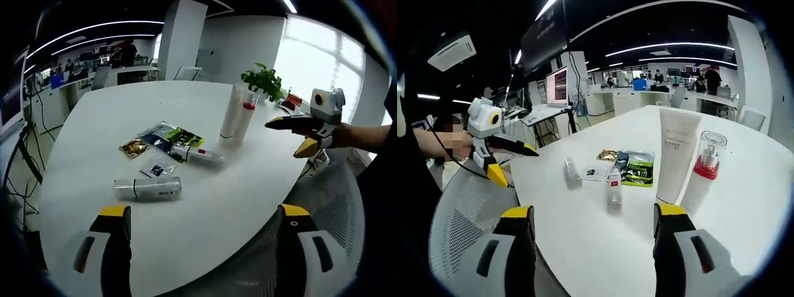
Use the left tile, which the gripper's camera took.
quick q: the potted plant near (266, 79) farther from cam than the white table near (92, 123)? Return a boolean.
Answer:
True
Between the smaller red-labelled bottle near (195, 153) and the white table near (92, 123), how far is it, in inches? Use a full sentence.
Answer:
Measured in 3D, the distance from the white table near (92, 123) to the smaller red-labelled bottle near (195, 153) is 16.3 in.
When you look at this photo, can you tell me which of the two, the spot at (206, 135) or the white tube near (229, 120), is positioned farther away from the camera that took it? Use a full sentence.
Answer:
When the spot at (206, 135) and the white tube near (229, 120) are compared by camera distance, the farther is the spot at (206, 135).
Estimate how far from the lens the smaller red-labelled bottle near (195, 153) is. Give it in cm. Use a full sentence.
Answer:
In this image, the depth of the smaller red-labelled bottle near (195, 153) is roughly 29.3 cm.
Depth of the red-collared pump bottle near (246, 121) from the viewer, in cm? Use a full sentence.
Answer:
The red-collared pump bottle near (246, 121) has a depth from the camera of 35.8 cm.
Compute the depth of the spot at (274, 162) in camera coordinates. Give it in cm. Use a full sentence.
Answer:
The spot at (274, 162) has a depth from the camera of 36.4 cm.
